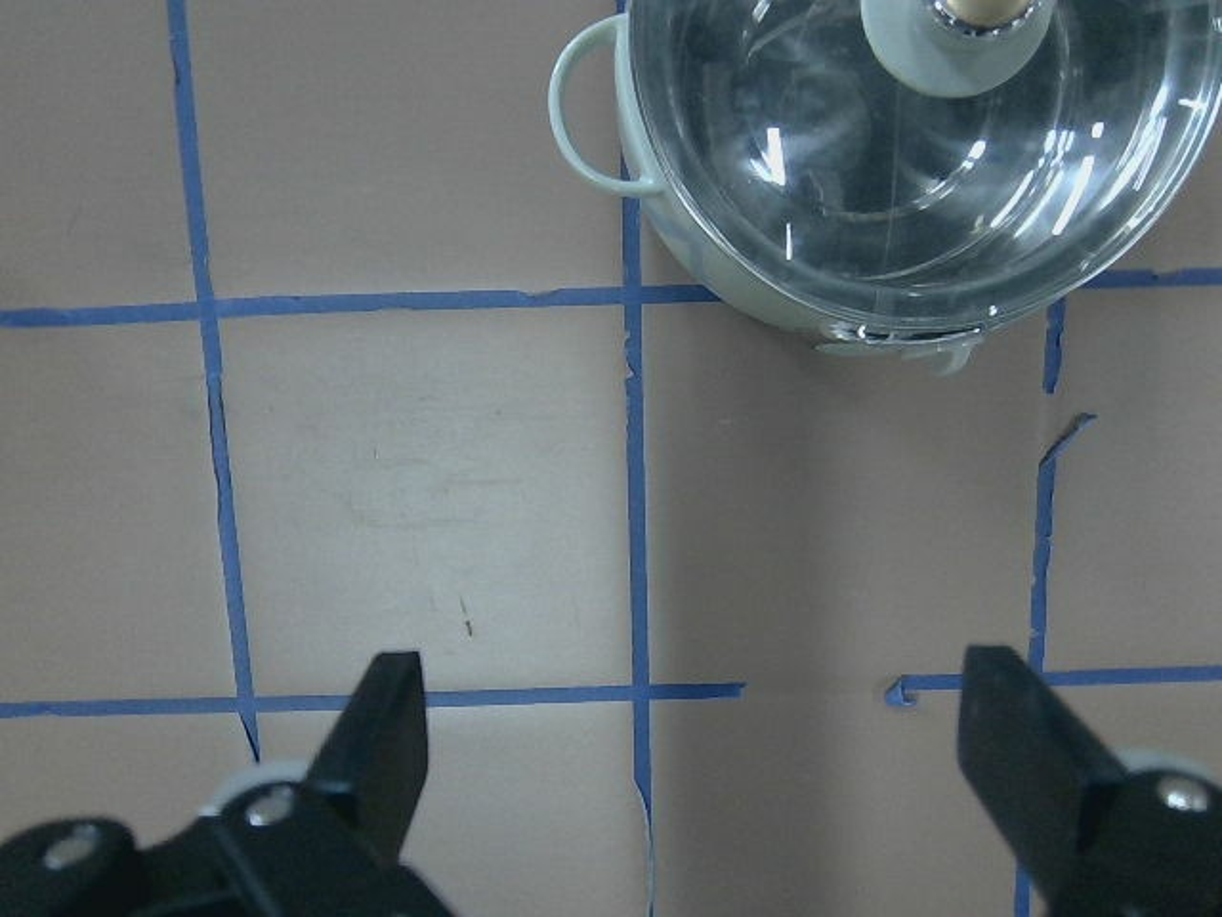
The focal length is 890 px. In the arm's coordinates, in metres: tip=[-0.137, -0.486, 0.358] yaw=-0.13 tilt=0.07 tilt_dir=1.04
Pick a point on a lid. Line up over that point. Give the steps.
Lid: at (902, 209)
Going straight down, the gripper lands at: (644, 435)
Offset right in the picture ≈ 0.128 m
Offset up in the picture ≈ 0.117 m
Picture right, in the arm's axes = (cos(yaw), sin(yaw)) = (cos(-0.13), sin(-0.13)) = (0.992, -0.130)
Picture up, in the arm's axes = (-sin(yaw), cos(yaw)) = (0.130, 0.992)
Move = offset right × picture right + offset up × picture up = 0.128 × (0.992, -0.130) + 0.117 × (0.130, 0.992) = (0.142, 0.099) m
Target = tip + move = (-0.137, -0.486) + (0.142, 0.099) = (0.005, -0.387) m
Distance to move = √(0.142² + 0.099²) = 0.173 m
Lined up before the move (within 0.02 m)? 0.173 ≥ 0.02, so no
